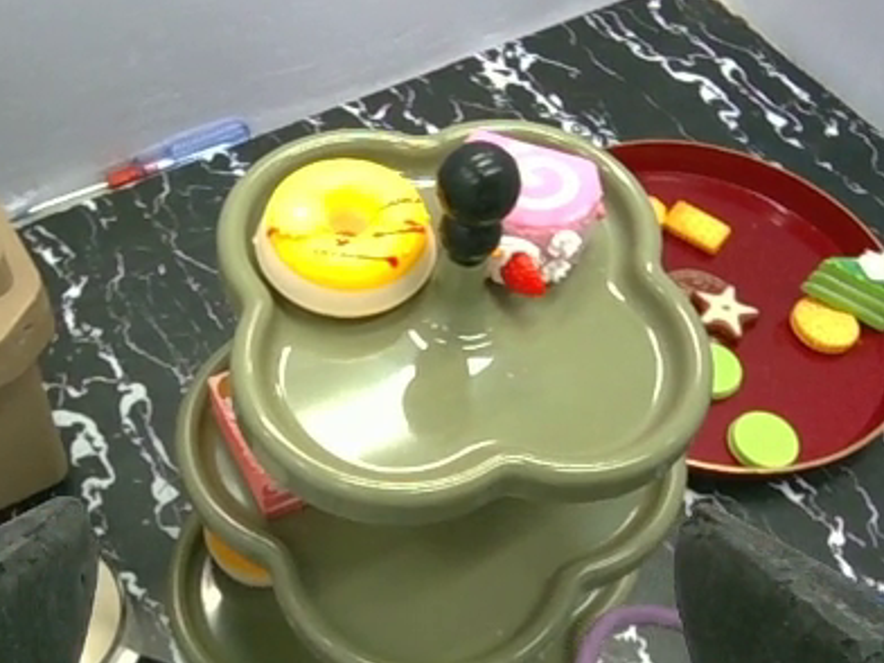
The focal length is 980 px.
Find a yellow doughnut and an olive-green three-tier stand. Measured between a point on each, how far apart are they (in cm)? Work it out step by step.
Yellow doughnut: pixel (346, 240), depth ≈ 36.1 cm
Olive-green three-tier stand: pixel (472, 422), depth ≈ 35.6 cm
Difference in the image plane ≈ 8.2 cm
Depth difference = 36.1 − 35.6 = 0.5 cm
Straight-line distance = √(difference in the image plane² + depth difference²) = √(8.2² + 0.5²) = 8.2 cm
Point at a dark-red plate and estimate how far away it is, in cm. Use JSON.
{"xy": [835, 393], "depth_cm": 67.7}
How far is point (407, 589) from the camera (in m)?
0.44
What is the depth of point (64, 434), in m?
0.62
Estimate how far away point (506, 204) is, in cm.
32.9
